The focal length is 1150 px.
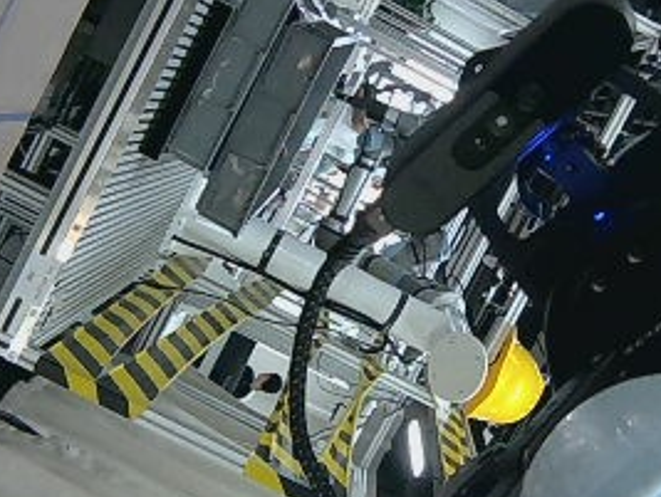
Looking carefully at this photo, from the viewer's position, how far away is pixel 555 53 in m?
0.298

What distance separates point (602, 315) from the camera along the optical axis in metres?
0.286

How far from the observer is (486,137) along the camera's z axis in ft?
1.015

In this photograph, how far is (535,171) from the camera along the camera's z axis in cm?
31.2

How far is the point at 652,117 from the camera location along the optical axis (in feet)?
1.018

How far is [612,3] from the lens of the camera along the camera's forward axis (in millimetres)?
295

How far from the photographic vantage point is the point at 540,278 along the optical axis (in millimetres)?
302

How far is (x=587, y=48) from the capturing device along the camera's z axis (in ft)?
0.975

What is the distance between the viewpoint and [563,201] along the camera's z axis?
1.015 feet
